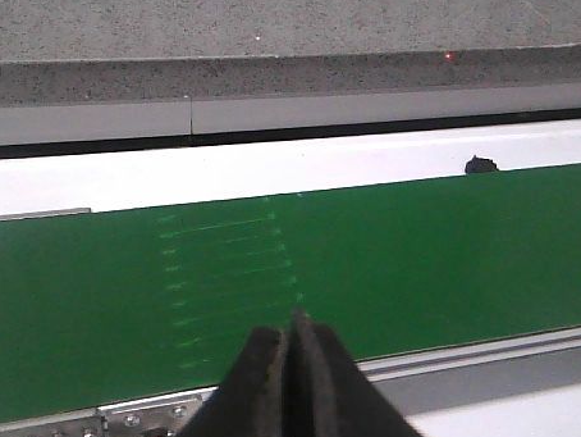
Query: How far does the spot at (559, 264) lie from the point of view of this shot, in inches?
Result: 16.5in
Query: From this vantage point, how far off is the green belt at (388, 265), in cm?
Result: 40.8cm
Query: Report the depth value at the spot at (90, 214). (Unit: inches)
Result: 16.5in
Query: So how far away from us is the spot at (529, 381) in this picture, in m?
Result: 0.432m
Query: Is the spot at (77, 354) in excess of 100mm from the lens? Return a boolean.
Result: true
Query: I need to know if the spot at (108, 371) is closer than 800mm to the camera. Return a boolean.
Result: true
